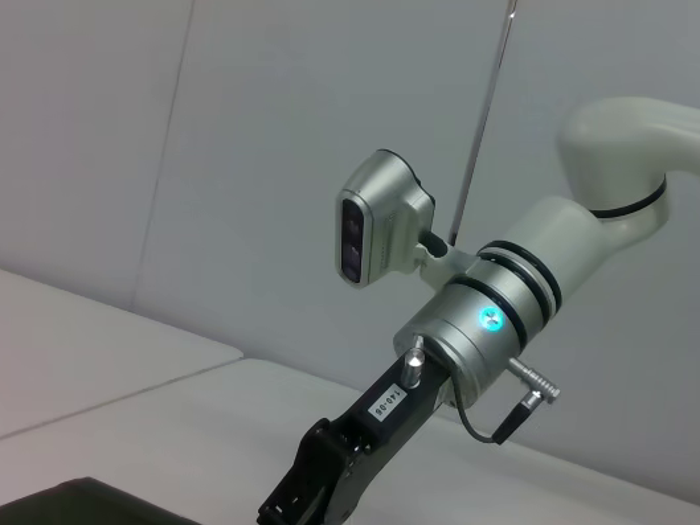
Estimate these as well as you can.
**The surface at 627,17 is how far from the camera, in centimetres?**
79.4

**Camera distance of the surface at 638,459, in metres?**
0.825

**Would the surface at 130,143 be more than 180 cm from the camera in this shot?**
no

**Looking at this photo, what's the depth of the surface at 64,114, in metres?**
1.026

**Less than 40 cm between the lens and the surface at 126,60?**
no

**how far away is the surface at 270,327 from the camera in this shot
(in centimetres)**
95.0

